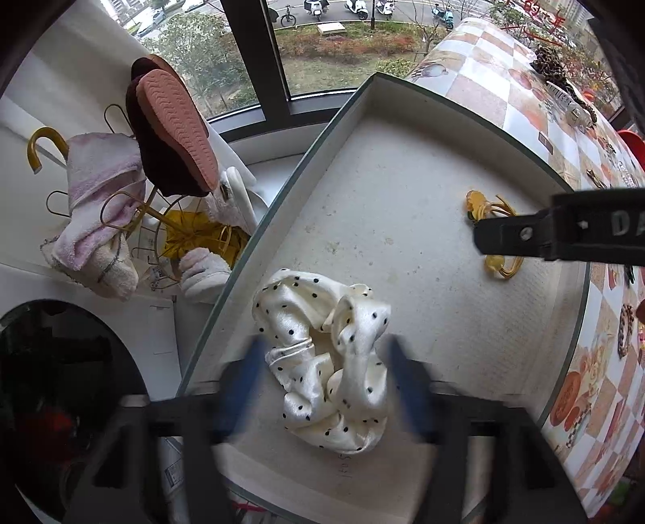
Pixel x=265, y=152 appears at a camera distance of 76 cm.
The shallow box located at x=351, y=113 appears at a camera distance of 14 cm.
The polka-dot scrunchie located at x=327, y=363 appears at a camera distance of 11 cm.
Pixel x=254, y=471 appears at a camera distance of 12 cm.
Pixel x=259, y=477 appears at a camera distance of 12 cm.
